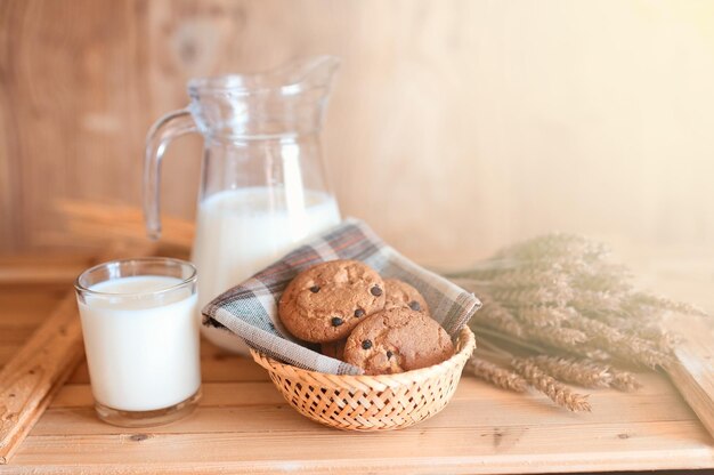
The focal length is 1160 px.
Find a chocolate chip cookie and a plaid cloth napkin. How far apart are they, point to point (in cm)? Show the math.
Chocolate chip cookie: pixel (397, 343), depth: about 64.8 cm
Plaid cloth napkin: pixel (331, 244), depth: about 74.8 cm
Offset across the image: about 6.7 cm
Depth offset = 74.8 - 64.8 = 10.0 cm
Total distance = sqrt(offset across the image^2 + depth offset^2) = sqrt(6.7^2 + 10.0^2) = 12.0 cm
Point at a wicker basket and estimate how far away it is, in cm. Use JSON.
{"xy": [370, 392], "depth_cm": 63.1}
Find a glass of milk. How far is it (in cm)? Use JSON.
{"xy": [142, 339], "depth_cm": 66.8}
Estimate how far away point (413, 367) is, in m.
0.646
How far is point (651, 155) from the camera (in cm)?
95.6
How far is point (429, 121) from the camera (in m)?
0.981
